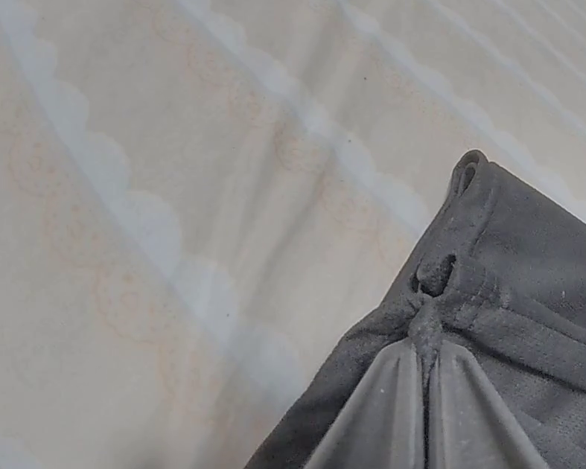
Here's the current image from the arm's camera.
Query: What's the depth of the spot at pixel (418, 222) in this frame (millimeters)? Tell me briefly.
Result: Estimated at 146 mm.
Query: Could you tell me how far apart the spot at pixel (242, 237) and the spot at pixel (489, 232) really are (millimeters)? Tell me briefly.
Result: Around 89 mm, point to point.
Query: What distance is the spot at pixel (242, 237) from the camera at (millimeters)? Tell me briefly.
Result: 132 mm or so.
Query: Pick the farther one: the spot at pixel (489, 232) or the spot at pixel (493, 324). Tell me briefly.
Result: The spot at pixel (489, 232), I'd say.
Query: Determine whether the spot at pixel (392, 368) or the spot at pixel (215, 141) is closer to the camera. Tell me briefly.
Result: The spot at pixel (392, 368), I think.
